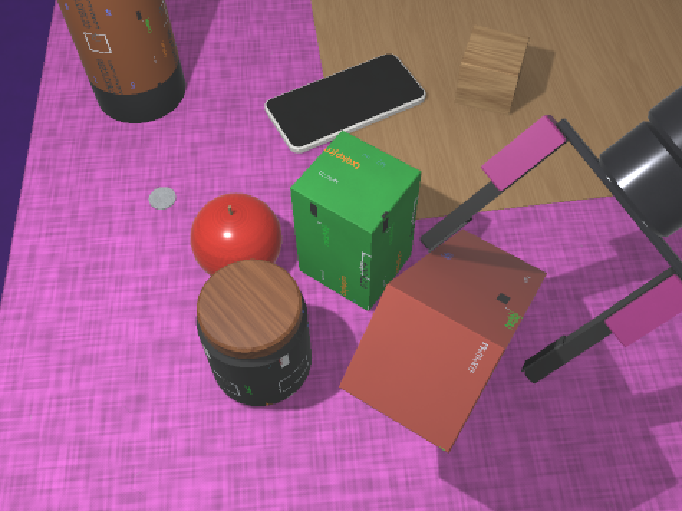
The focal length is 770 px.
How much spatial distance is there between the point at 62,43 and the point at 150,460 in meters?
0.463

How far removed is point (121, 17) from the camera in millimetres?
643

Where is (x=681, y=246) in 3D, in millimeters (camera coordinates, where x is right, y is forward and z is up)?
(299, 669, 8)

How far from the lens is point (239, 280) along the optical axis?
542 millimetres

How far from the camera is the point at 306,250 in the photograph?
0.622 metres

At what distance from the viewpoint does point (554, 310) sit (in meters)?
0.638

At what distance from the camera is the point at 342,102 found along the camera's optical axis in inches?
29.51

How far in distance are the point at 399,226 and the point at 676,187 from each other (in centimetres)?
21.7

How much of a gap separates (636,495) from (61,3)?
59.6 cm

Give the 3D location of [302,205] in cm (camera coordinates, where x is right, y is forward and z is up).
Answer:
(-2.9, 57.0, 3.7)

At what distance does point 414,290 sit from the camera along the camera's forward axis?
0.441 metres

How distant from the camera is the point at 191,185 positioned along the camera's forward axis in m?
0.710

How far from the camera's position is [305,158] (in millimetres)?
725

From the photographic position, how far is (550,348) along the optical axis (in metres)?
0.502

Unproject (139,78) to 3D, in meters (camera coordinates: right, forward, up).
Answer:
(-0.183, 0.702, 0.161)
